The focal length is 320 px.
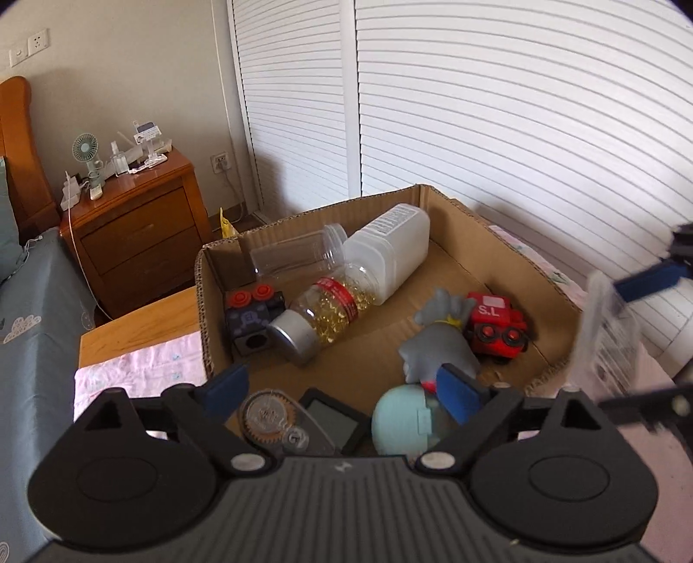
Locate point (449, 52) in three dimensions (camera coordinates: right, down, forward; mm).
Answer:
(174, -388, 397)

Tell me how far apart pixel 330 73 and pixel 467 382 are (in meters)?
0.79

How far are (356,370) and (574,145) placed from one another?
41.7 cm

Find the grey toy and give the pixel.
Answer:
(438,344)

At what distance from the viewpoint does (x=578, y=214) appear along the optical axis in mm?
375

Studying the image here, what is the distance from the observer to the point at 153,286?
0.99 metres

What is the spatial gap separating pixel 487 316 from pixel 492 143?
1.169 feet

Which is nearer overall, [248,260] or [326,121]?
[248,260]

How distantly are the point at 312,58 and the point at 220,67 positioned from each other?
2.081 ft

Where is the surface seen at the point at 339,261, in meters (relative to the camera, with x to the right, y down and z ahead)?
(-0.003, -0.028, 0.302)

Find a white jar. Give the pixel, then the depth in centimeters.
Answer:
(390, 256), 26.3 centimeters

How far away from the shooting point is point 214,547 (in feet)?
0.12

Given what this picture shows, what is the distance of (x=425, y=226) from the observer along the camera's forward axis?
292 mm

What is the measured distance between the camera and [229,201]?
143.0cm

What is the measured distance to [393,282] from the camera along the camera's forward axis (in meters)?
0.28

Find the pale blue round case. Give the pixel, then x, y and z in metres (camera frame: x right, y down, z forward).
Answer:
(401, 422), at (0.037, 0.084, 0.192)

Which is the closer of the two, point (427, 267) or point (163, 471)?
point (163, 471)

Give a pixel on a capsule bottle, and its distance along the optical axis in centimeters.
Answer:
[321, 316], 23.9 centimeters

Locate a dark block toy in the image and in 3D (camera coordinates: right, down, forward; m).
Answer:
(254,316), at (-0.071, 0.021, 0.253)

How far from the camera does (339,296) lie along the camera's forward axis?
0.25 m

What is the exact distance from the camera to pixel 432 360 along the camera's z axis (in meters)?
0.20

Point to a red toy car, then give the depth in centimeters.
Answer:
(496, 327), 22.8 centimeters

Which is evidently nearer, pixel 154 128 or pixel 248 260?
pixel 248 260
